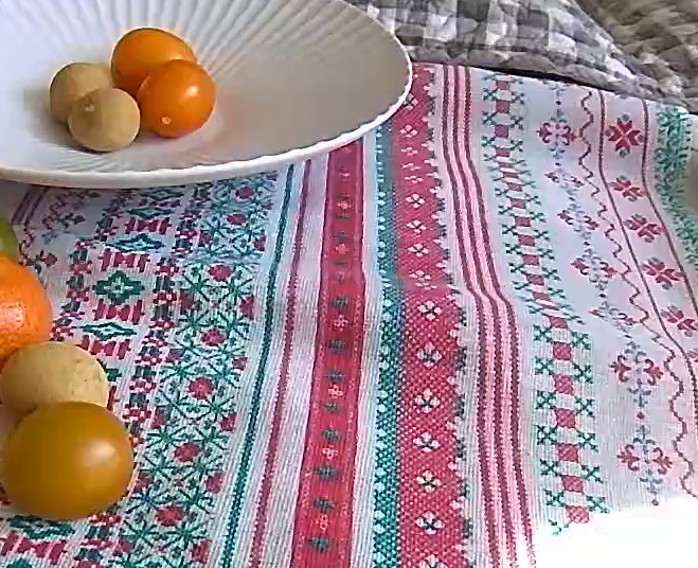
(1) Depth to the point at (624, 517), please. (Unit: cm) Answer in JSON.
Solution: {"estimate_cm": 19.7}
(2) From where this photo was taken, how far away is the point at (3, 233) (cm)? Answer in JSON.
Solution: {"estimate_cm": 22.8}
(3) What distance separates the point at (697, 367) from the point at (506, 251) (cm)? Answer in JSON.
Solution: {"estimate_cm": 8.0}
